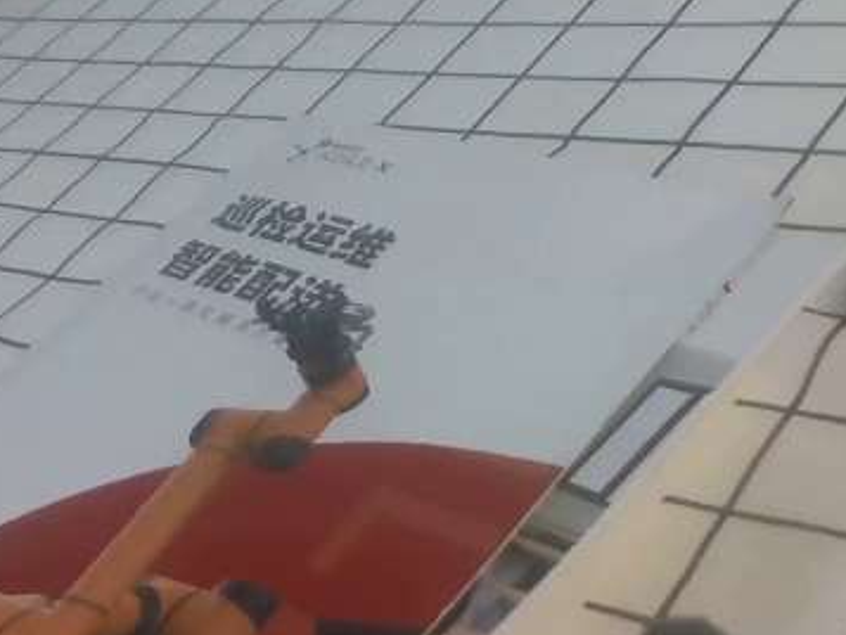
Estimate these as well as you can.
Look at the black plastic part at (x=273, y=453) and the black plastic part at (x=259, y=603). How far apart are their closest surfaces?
1.6 inches

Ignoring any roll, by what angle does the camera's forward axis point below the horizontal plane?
34 degrees

